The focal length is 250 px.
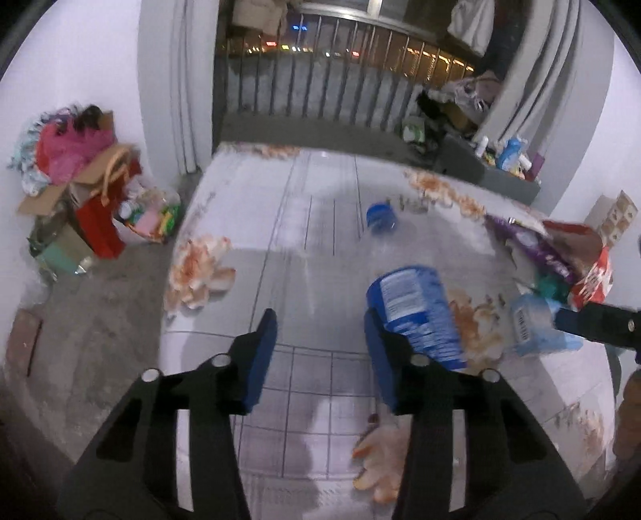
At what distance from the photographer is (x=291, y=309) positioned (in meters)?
0.212

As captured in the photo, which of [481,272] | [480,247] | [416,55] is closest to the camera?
[481,272]

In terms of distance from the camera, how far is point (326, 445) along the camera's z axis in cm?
13.6

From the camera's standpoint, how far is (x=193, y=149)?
1084 millimetres

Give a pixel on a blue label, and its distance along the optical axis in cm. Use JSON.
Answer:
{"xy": [413, 308], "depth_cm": 15.7}

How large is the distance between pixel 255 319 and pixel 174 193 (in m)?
1.030

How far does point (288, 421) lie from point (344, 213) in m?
0.245

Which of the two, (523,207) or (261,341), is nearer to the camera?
(261,341)

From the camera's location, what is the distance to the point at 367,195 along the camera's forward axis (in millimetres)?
351

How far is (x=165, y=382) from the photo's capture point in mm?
64

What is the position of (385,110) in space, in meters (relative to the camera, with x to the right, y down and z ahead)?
(0.599, -1.369, 1.987)

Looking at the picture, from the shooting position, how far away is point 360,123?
2111 millimetres

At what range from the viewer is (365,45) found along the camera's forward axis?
1535mm

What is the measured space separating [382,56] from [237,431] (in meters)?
2.456

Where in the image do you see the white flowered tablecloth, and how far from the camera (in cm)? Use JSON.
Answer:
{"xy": [304, 248], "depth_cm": 26.3}

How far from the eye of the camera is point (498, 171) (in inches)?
33.59

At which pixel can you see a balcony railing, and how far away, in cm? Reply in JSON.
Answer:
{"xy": [321, 92], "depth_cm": 189.1}

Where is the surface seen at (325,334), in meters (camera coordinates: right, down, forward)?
(0.003, 0.067, 0.200)

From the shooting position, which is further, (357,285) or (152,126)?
(152,126)

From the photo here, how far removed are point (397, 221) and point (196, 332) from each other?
271 millimetres

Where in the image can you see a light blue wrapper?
(533, 324)
